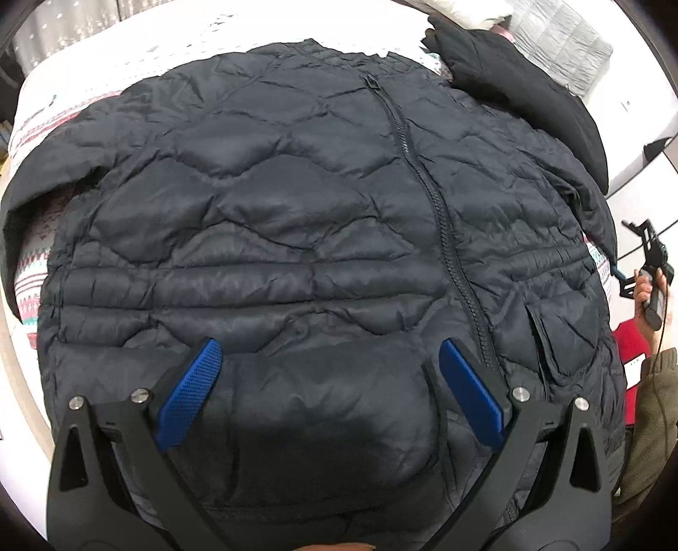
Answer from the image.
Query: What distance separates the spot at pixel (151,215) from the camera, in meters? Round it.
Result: 0.12
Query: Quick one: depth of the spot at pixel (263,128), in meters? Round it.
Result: 0.16
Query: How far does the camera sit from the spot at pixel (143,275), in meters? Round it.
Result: 0.12
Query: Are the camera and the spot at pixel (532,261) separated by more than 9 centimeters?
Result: yes
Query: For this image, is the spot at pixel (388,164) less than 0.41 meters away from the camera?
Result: yes
